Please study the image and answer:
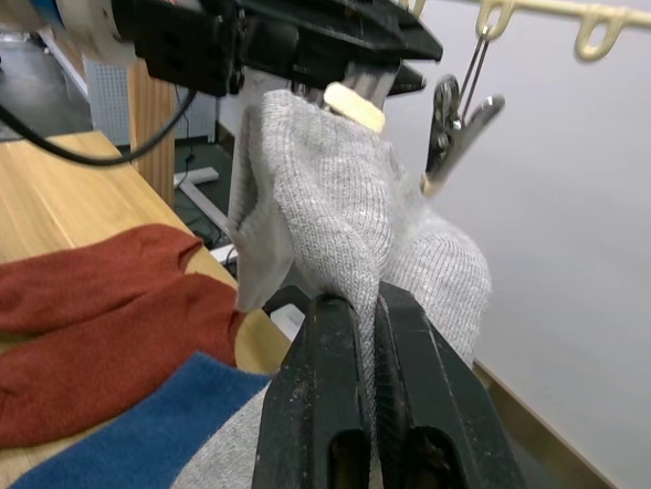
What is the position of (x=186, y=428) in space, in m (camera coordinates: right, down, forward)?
(-0.084, 0.111, 0.257)

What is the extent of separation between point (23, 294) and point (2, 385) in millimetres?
75

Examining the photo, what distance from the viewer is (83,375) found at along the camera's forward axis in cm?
26.7

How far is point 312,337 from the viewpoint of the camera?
0.239 feet

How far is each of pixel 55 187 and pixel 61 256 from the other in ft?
0.36

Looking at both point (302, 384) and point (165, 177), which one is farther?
point (165, 177)

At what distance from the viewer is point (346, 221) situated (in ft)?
0.34

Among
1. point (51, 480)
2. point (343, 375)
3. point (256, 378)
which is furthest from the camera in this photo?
point (256, 378)

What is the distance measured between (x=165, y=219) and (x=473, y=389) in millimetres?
404

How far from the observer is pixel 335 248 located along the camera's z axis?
0.09 meters

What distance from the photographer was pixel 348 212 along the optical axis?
0.11 metres

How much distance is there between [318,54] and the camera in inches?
5.89

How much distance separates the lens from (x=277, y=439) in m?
0.06

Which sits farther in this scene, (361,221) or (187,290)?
(187,290)

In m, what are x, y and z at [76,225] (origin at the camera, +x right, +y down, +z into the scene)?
(-0.226, -0.018, 0.386)

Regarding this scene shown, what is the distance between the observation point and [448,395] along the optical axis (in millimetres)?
63

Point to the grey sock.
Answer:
(332, 198)

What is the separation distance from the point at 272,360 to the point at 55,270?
183 mm
